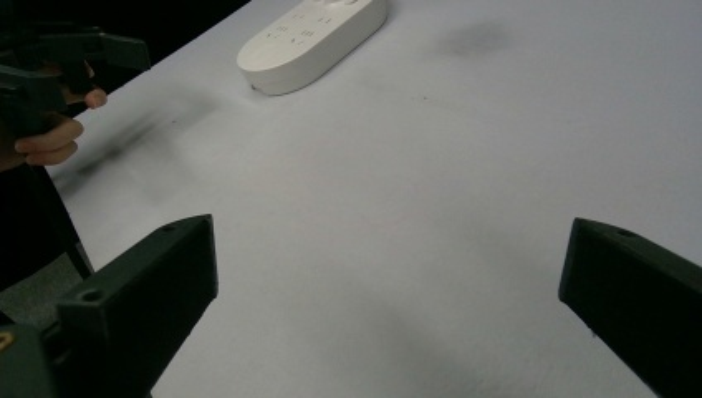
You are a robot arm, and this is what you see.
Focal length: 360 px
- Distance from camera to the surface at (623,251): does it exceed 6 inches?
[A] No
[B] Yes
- [A] No
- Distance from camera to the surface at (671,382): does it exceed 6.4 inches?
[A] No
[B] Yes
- [A] No
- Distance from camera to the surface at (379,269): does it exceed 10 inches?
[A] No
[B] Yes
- [A] No
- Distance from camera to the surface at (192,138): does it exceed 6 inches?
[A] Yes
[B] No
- [A] Yes
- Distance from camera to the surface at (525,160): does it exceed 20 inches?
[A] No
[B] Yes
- [A] No
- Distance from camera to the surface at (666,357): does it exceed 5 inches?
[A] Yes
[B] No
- [B] No
